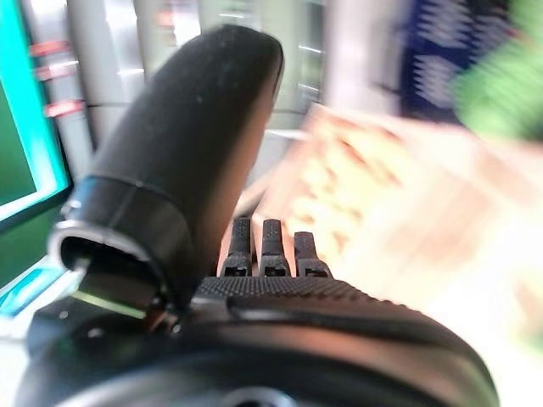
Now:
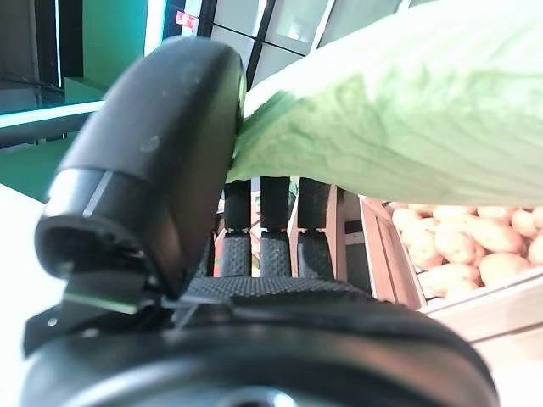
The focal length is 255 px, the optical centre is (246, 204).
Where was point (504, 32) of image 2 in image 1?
out of view
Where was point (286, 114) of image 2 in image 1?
out of view
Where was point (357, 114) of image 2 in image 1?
out of view
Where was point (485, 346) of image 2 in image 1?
hidden
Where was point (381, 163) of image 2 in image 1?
out of view
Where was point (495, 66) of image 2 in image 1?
out of view
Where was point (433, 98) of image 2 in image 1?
out of view
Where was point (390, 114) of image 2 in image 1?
out of view
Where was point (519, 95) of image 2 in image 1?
out of view
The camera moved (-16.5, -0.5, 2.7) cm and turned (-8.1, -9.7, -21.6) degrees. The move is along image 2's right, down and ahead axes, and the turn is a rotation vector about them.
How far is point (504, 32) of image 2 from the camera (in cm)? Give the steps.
Same point in image 1: out of view, so can't triangulate
Depth ≈ 7.3 cm
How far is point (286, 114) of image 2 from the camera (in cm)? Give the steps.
Same point in image 1: out of view, so can't triangulate
Depth ≈ 9.6 cm
